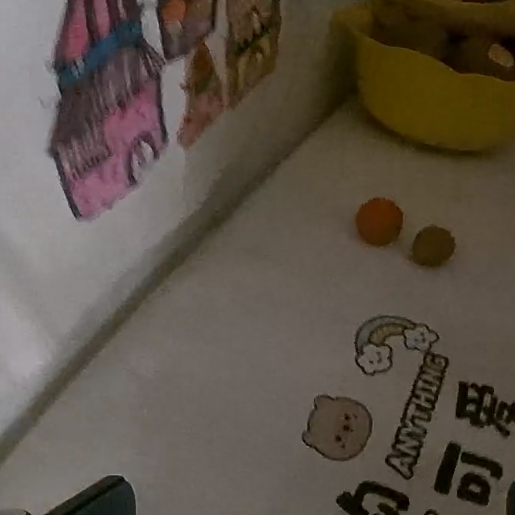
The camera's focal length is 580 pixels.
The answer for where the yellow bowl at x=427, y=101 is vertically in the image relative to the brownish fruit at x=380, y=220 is up.
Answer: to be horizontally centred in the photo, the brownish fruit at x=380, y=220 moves left.
